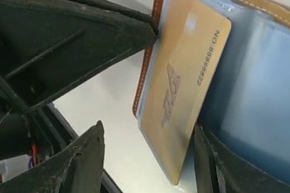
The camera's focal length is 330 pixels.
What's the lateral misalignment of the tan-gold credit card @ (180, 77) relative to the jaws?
1.5 cm right.
